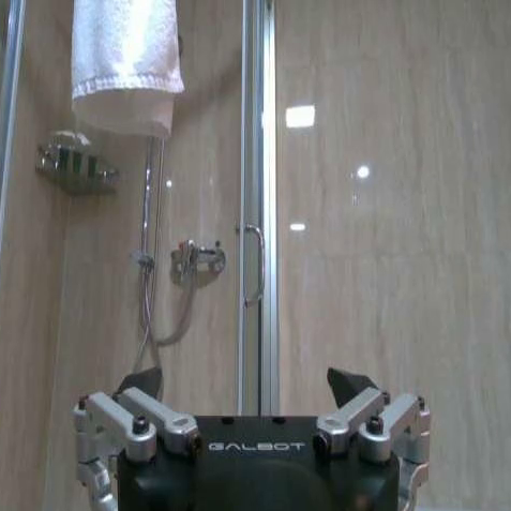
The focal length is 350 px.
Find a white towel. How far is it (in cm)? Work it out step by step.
Pixel: (128, 80)
Edges: (72, 69), (179, 69)
Size in the image = 179 - 72 = 107 px
Physical size ~ 16.2 cm
Depth = focal length * physical size / size in the image = 350 * 16.2 / 107 = 53.0 cm
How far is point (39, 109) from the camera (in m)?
1.292
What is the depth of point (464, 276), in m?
1.132
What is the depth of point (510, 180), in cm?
114.5
